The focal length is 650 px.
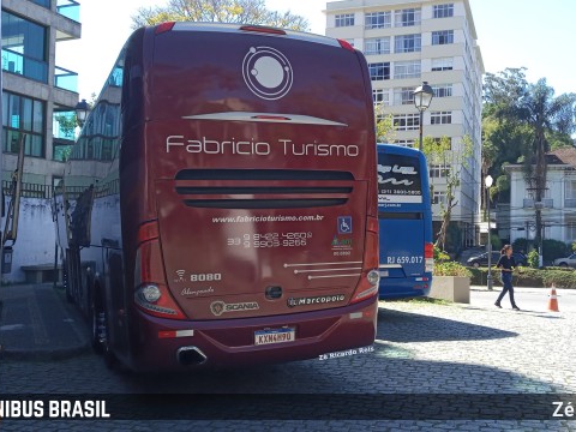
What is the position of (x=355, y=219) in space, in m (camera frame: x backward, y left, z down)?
(-6.58, -0.69, 0.03)

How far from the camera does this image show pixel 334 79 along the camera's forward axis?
257 inches

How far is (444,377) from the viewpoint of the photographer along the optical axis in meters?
7.55

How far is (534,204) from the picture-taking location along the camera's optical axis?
53958 mm

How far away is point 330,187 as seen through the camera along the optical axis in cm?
646

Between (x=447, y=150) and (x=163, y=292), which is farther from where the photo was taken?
(x=447, y=150)

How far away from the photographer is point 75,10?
27408 mm

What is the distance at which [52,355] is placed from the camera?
856 cm

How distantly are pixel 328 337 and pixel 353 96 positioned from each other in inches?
95.9

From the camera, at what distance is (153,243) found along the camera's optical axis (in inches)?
226

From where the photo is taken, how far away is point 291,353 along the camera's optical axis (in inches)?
241

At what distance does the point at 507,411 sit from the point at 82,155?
23.8ft

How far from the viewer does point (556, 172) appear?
59619mm

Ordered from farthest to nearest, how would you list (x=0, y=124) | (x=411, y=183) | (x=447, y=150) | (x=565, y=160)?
(x=565, y=160), (x=447, y=150), (x=411, y=183), (x=0, y=124)

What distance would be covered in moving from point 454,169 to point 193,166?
52202 mm

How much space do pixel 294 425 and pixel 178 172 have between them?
247cm

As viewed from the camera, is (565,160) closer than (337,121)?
No

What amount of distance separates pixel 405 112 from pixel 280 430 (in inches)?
2392

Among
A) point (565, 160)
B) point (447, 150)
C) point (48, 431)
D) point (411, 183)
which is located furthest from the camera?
point (565, 160)

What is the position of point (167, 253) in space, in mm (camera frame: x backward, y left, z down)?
(-5766, 1059, 332)

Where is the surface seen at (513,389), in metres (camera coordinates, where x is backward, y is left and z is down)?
(-6.95, -2.43, 1.88)

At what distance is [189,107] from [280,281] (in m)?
1.81

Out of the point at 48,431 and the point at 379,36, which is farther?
the point at 379,36
